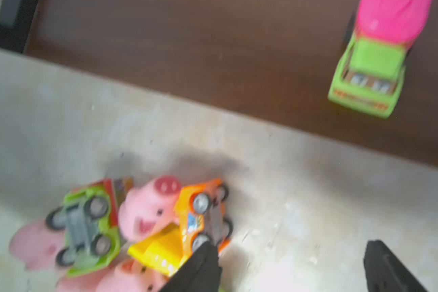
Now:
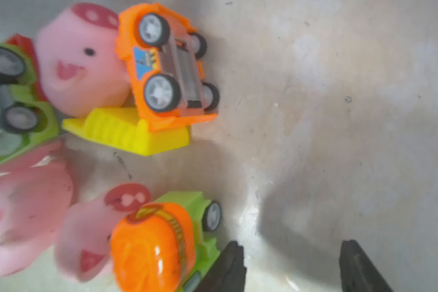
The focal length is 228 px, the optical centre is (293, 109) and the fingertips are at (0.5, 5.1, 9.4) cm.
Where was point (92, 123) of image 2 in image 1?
[150, 253]
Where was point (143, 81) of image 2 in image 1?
[191, 236]
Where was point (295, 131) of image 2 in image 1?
[282, 260]
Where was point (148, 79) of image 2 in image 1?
[195, 236]
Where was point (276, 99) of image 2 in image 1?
[271, 237]
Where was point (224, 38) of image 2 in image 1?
[241, 190]
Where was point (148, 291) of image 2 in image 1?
out of view
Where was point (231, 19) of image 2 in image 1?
[247, 179]
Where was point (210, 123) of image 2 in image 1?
[225, 248]
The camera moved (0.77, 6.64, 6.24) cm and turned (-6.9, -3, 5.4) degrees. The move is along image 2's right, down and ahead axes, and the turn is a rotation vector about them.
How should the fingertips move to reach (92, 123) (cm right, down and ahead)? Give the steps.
Match in image 1: (150, 253)
Lens distortion: small, but non-square pixels can throw off triangulation
Estimated depth ≈ 9.2 cm
Right of the camera = (x - centre x) * depth / focal length = (92 - 293) * 9.2 / 228 = -8.1 cm
Down from the camera = (y - centre y) * depth / focal length = (123 - 109) * 9.2 / 228 = 0.6 cm
Offset = (right, down, depth) - fingertips = (-8.1, 0.6, 9.2) - (0.5, 5.1, 9.4) = (-8.6, -4.5, -0.2) cm
Between the fingers? no
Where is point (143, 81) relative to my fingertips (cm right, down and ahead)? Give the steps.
Match in image 1: (191, 236)
Lens distortion: small, but non-square pixels can throw off triangulation
Estimated depth ≈ 8.2 cm
Right of the camera = (x - centre x) * depth / focal length = (143 - 293) * 8.2 / 228 = -5.4 cm
Down from the camera = (y - centre y) * depth / focal length = (81 - 109) * 8.2 / 228 = -1.0 cm
Offset = (right, down, depth) - fingertips = (-5.4, -1.0, 8.2) - (0.5, 5.1, 9.4) = (-5.9, -6.1, -1.2) cm
Between the fingers? no
